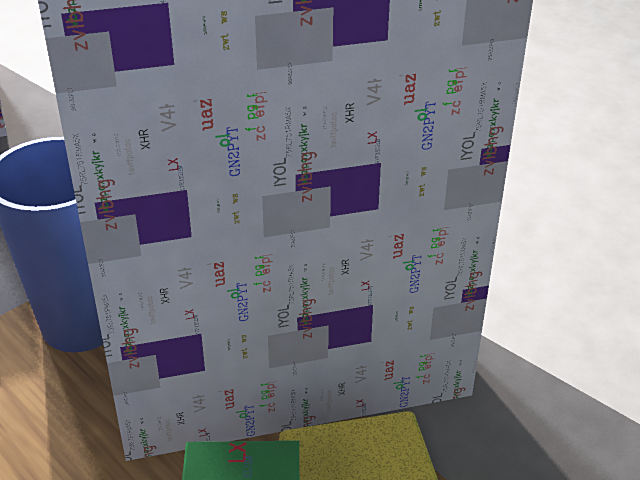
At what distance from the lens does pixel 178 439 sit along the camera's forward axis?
0.514 meters

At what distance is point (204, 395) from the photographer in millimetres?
498

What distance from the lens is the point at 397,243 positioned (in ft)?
1.523

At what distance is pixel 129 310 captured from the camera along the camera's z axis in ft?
1.476

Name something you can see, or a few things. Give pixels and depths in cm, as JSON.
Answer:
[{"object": "cup", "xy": [49, 243], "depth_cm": 51.3}]

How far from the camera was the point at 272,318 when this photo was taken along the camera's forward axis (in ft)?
1.559

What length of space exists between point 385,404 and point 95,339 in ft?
0.570

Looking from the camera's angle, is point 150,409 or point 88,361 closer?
point 150,409

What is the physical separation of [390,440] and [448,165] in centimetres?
13.7

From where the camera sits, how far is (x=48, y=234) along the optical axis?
50.8cm

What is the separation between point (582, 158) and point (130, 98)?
1742 millimetres

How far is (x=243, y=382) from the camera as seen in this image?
49.9 cm

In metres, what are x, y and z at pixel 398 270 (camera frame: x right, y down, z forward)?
(0.038, 0.015, 0.476)

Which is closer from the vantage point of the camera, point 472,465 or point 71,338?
point 472,465

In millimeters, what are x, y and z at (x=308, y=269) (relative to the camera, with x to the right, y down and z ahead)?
(-5, 14, 461)

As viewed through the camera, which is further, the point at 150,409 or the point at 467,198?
the point at 150,409

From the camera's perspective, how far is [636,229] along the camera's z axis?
1.832 metres

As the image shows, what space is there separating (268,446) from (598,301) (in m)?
1.446
